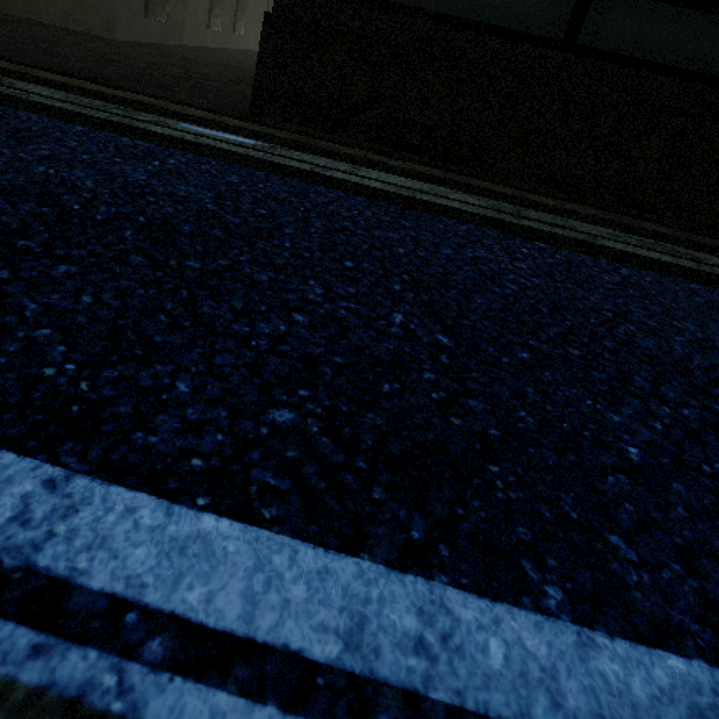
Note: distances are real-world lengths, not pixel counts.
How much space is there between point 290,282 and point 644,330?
4.79 feet

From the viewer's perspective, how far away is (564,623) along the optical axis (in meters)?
0.95

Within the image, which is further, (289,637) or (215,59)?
(215,59)

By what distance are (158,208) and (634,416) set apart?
5.98 ft

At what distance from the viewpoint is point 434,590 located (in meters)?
0.92

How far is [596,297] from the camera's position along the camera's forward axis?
2.47 metres

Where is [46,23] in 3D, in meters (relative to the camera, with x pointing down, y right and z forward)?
(-5.61, -5.22, 7.71)

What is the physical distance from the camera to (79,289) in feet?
4.49

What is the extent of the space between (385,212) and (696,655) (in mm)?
2299

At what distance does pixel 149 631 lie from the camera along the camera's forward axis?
721 mm

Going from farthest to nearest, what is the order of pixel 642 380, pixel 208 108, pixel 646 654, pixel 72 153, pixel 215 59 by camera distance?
pixel 215 59 > pixel 208 108 > pixel 72 153 > pixel 642 380 > pixel 646 654

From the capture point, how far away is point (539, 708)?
81cm

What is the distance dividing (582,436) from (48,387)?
1.28 metres

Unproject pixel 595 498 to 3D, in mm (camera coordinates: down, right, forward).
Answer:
(294, 502, 1243)

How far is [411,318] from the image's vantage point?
1774 mm

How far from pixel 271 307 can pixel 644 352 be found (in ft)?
4.52

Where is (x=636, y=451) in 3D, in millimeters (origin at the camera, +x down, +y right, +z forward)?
(223, 691, 1455)

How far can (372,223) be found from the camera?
2.59 m

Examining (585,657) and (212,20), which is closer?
(585,657)

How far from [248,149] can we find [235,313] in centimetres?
230

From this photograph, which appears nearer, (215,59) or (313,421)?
(313,421)

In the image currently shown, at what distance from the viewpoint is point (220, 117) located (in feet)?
13.4

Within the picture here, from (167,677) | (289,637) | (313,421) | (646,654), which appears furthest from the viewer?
(313,421)
